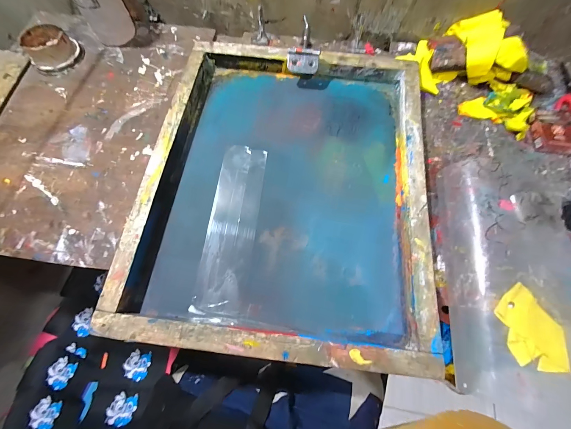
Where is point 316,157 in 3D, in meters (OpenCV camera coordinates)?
(0.057, -0.105, 0.479)

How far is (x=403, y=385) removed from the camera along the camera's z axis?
902 millimetres

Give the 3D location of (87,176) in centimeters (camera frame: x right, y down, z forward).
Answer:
(-35.6, -6.8, 46.6)

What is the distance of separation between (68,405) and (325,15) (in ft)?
4.514

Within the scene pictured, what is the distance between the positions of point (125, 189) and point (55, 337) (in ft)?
2.852

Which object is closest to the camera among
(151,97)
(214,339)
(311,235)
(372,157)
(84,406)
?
(214,339)

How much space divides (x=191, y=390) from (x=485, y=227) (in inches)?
18.96

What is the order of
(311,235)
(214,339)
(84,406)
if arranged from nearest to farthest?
(214,339) < (311,235) < (84,406)

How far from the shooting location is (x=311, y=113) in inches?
20.41

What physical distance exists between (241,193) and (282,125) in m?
0.161

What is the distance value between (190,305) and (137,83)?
0.472 m

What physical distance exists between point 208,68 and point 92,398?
108.6 cm

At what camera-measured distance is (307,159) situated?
0.477 meters

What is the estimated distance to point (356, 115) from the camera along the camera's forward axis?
515 mm

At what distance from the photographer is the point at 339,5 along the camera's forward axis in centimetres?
55.7

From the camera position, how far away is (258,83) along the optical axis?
1.794 ft

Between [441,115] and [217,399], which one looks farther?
[441,115]

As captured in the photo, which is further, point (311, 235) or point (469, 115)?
point (469, 115)

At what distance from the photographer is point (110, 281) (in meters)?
0.360

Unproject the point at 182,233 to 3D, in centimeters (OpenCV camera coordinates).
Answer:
(-16.7, 3.1, 42.3)

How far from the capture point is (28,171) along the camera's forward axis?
46.2cm

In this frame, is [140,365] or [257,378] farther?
[140,365]

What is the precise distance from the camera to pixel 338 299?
393 mm
